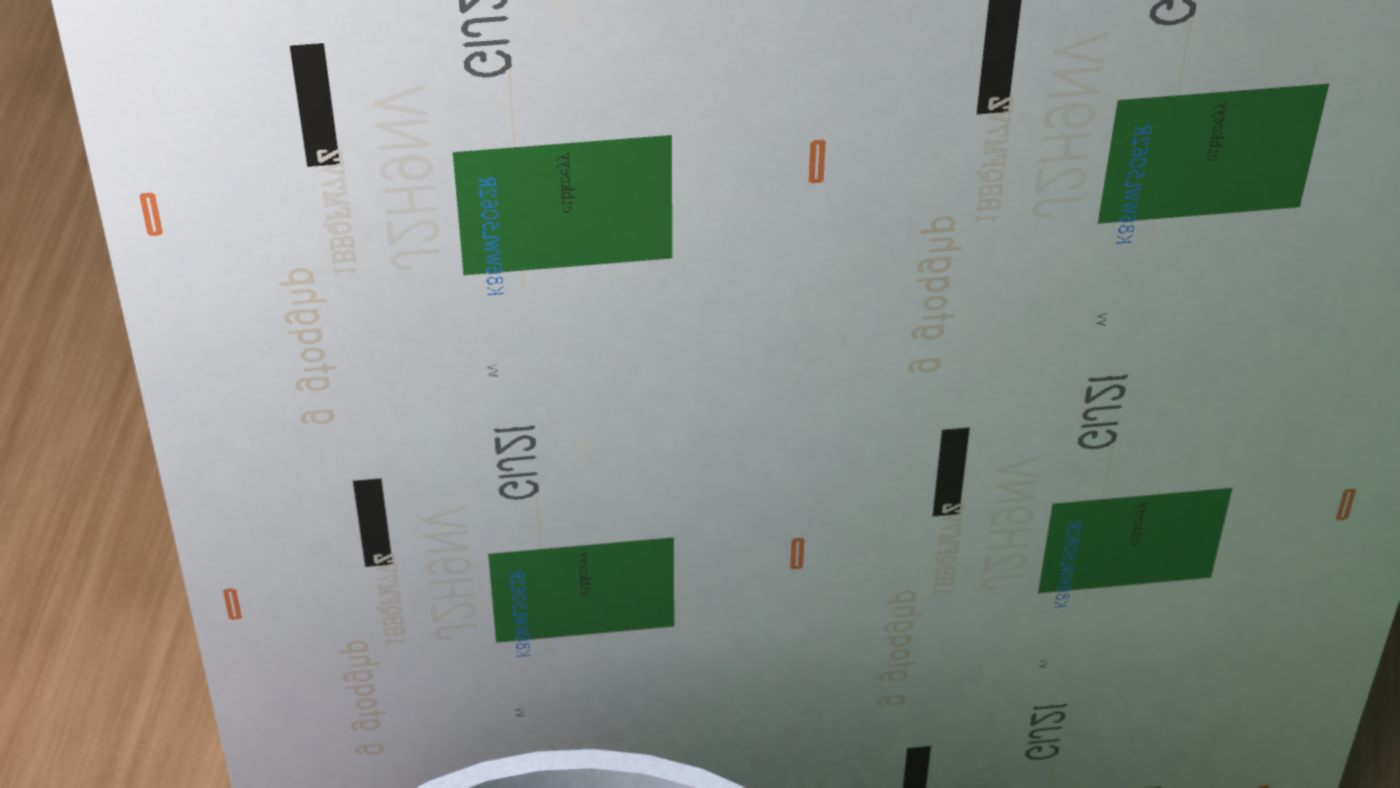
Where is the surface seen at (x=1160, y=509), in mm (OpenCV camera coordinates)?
(64, 16, 404)

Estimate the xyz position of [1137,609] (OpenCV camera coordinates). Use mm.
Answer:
(64, 32, 422)

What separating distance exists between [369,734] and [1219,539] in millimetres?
127

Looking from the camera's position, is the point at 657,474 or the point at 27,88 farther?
the point at 27,88

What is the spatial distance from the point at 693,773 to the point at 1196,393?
0.084 m

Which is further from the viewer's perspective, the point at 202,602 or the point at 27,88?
the point at 27,88

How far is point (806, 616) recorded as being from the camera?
1.359 feet

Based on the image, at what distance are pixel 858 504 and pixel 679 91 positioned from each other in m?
0.085

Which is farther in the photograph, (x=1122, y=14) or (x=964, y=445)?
(x=964, y=445)

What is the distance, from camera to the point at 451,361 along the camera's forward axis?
1.188 feet

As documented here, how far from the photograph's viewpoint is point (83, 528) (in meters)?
0.522

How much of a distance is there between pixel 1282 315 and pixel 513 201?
103 mm

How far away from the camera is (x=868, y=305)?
0.363 m

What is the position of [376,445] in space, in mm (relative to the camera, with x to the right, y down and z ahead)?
(-42, 7, 373)

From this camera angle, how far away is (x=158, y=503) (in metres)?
0.525

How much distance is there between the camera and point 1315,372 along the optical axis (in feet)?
1.259

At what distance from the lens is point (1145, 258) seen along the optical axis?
36.2 centimetres

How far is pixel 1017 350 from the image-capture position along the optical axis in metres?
0.373

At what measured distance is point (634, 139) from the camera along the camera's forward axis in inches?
13.20

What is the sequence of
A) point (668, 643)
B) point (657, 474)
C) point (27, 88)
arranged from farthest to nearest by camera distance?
point (27, 88) > point (668, 643) > point (657, 474)

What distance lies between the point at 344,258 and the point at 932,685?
130 mm

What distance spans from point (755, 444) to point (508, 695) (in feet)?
0.211

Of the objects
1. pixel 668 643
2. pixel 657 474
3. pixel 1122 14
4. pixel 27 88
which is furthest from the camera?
pixel 27 88
